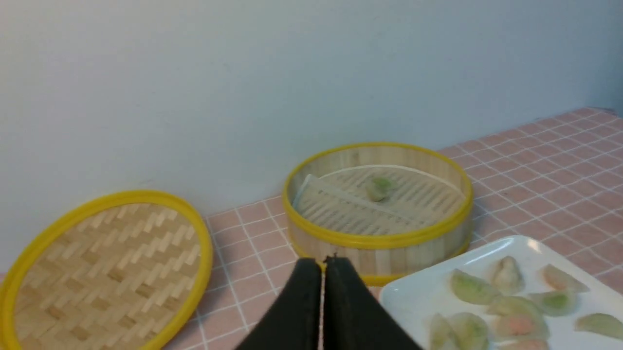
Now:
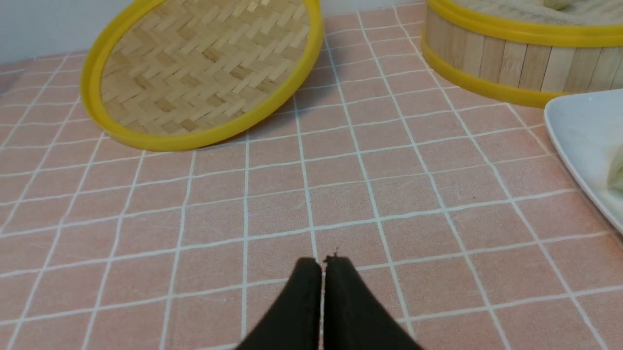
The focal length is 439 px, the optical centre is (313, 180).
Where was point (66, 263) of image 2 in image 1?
out of view
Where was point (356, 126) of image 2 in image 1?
[249, 325]
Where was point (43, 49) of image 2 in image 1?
out of view
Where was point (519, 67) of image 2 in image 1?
[358, 262]
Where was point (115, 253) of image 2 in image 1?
out of view
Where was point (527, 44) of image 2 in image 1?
[359, 249]
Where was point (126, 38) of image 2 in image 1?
[33, 270]
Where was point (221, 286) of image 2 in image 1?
out of view
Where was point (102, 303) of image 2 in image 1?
out of view
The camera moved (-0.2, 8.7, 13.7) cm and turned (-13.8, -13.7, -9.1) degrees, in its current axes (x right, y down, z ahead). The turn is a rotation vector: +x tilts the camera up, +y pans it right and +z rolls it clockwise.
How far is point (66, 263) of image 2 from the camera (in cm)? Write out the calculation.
Same point in image 1: out of view, so can't triangulate
Depth ≈ 31.3 cm
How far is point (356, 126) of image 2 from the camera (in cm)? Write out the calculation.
Same point in image 1: (249, 325)
Lens distortion: small
With the camera's turn undone = (249, 325) rotated by (13.8, 13.7, 9.1) degrees = (342, 210)
Parallax in y = 210 − 126 = 84 px
Pixels from centre = 210 − 180 = 30 px
Depth = (focal length × move down − pixels from centre × move ahead) / parallax = (439 × 8.7 − 30 × 13.7) / 84 = (3819.3 − 411) / 84 = 3408.3 / 84 = 40.6 cm
